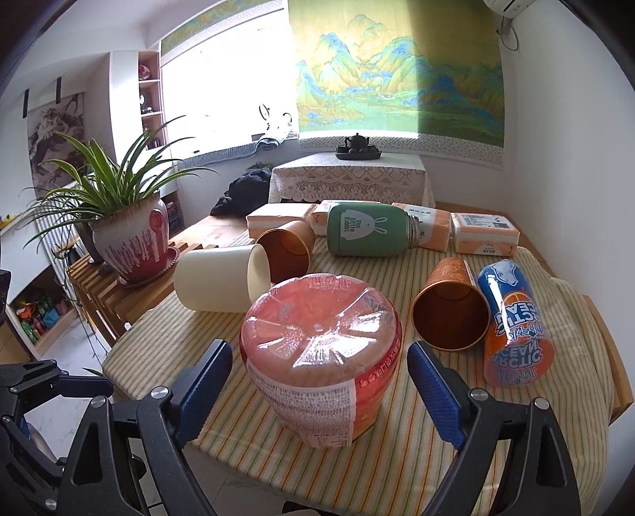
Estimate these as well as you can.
true width of the green bottle near (358, 228) ... 7.3 centimeters
depth at the green bottle near (358, 228) ... 31.0 centimeters
